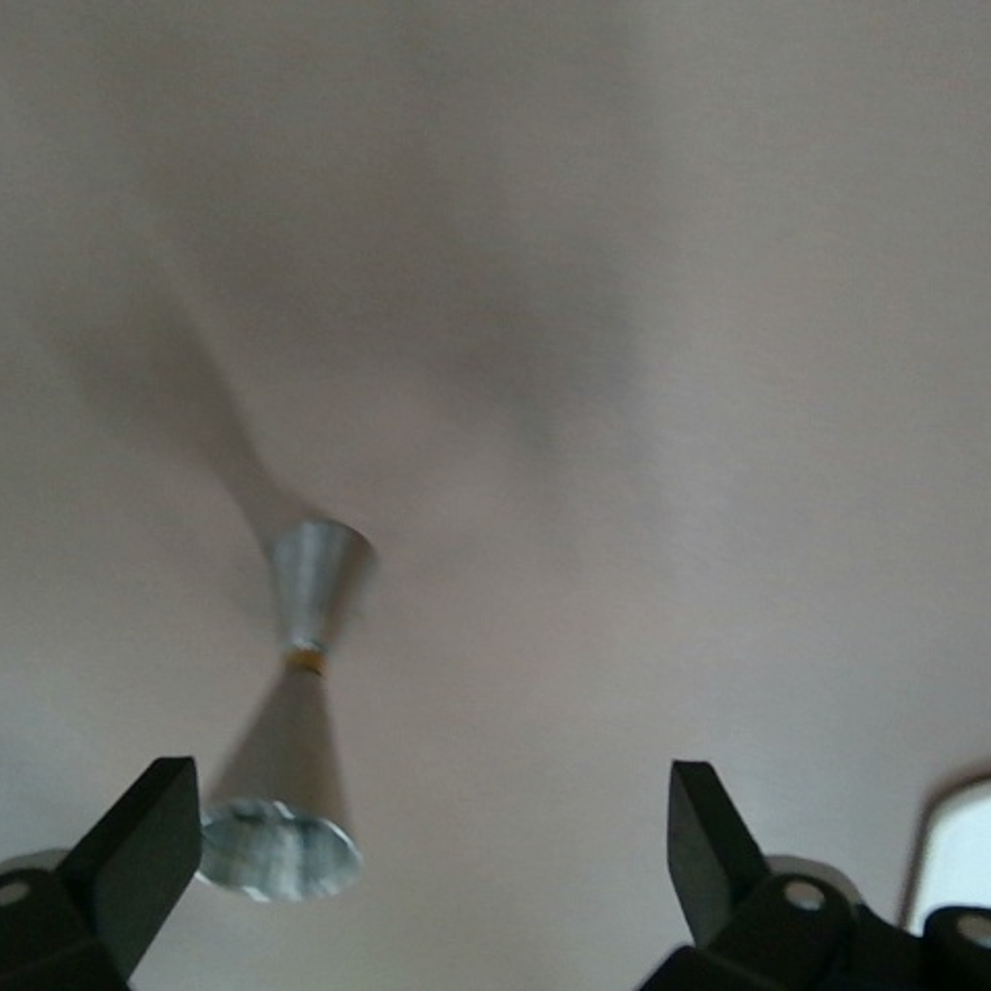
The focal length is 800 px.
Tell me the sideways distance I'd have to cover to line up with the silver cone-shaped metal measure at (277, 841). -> left: 0.047 metres
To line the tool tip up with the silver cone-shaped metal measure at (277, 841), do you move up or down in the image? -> down
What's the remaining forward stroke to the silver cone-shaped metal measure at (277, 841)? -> 0.053 metres
